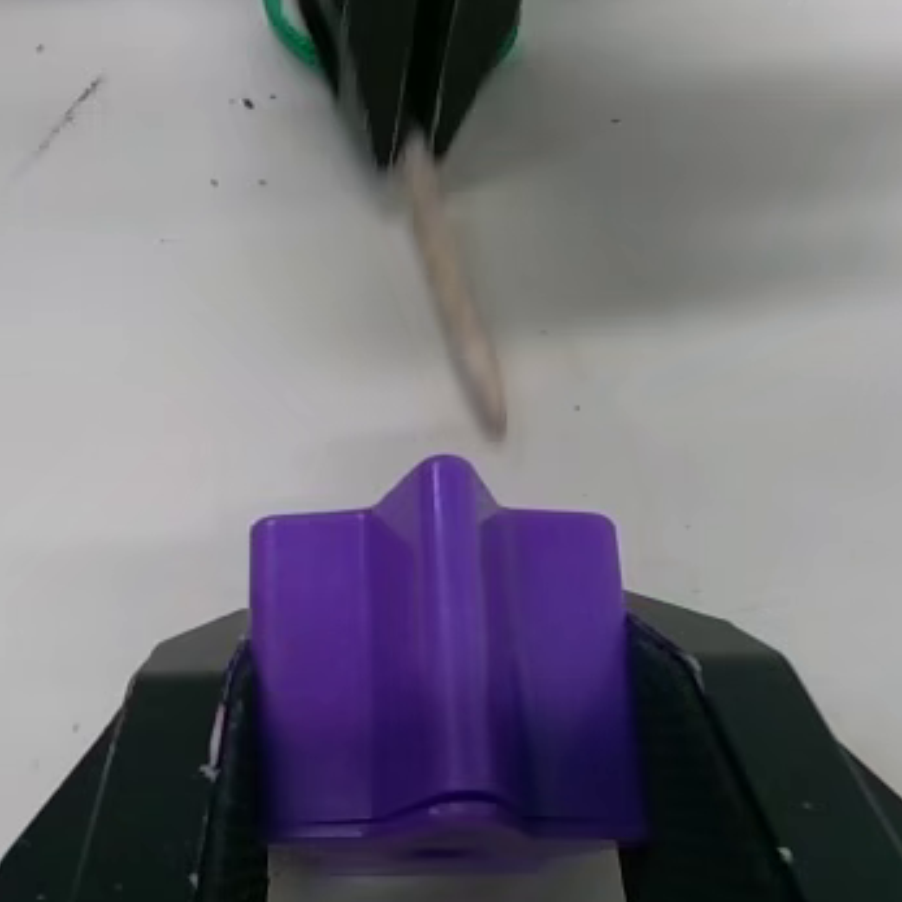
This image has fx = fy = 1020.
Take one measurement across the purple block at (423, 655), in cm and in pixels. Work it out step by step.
Actual span ≈ 3.1 cm
Endpoints: (257, 668), (625, 641)
Span in the image = sqrt((625 - 257)^2 + (668 - 641)^2) = 369 px
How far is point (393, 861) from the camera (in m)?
0.089
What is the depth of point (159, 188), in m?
0.132
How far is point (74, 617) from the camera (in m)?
0.110
